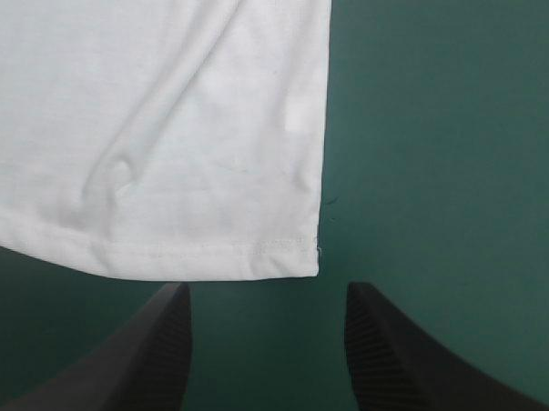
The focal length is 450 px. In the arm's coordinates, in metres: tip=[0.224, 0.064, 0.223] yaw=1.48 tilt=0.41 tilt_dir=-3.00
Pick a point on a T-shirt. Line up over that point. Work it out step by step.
T-shirt: pixel (152, 118)
Spot straight below the gripper: (283, 261)
Offset right in the image ≈ -0.080 m
Offset up in the image ≈ 0.082 m
Image right, in the arm's axes = (cos(yaw), sin(yaw)) = (cos(1.48), sin(1.48)) = (0.091, 0.996)
Image up, in the arm's axes = (-sin(yaw), cos(yaw)) = (-0.996, 0.091)
Move = offset right × image right + offset up × image up = -0.080 × (0.091, 0.996) + 0.082 × (-0.996, 0.091) = (-0.089, -0.072) m
Goal = tip + move = (0.224, 0.064) + (-0.089, -0.072) = (0.135, -0.008) m
Length of the move = √((-0.089)² + (-0.072)²) = 0.114 m
Lined up before moving (within 0.02 m)? 0.114 ≥ 0.02, so no
